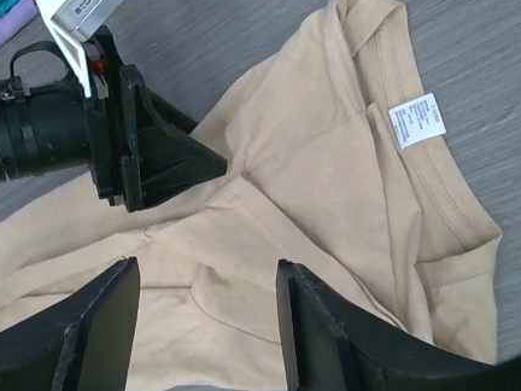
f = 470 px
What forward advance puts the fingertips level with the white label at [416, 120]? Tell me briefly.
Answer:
Close to 17.3 centimetres.
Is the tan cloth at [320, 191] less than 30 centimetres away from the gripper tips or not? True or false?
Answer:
True
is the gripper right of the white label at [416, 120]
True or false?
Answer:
False
